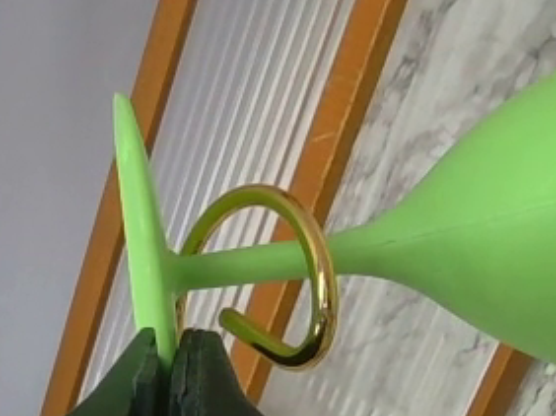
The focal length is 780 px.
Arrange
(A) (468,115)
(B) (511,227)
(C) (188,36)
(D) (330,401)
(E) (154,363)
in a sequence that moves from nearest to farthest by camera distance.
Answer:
(E) (154,363)
(B) (511,227)
(C) (188,36)
(A) (468,115)
(D) (330,401)

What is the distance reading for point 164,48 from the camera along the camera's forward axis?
0.383 meters

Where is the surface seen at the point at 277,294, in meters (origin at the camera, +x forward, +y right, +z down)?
(0.313, -0.001, 0.035)

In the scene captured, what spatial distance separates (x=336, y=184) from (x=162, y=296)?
174 mm

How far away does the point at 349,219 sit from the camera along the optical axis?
49.4cm

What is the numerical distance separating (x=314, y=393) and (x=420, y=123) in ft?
0.603

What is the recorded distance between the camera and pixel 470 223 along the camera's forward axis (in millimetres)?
158

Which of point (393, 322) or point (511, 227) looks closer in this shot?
point (511, 227)

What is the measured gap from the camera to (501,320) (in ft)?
0.536

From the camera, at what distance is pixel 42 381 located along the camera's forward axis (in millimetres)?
474

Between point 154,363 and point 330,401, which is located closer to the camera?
point 154,363

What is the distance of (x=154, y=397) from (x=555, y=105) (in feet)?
0.339

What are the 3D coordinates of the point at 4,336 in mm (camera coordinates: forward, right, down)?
(466, -170, 80)

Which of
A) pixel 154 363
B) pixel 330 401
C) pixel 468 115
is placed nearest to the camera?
pixel 154 363

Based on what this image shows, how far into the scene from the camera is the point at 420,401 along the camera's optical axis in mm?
447

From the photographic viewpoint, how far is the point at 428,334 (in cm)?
44.7

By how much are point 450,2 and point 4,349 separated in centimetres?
33.9

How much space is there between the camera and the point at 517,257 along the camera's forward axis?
0.505ft

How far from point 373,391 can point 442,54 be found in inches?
7.98

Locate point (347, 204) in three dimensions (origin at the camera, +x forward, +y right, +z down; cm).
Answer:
(49.7, 4.3, -0.2)

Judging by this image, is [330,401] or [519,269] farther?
[330,401]

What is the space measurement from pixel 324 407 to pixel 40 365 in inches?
7.22

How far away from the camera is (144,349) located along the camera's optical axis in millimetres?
126
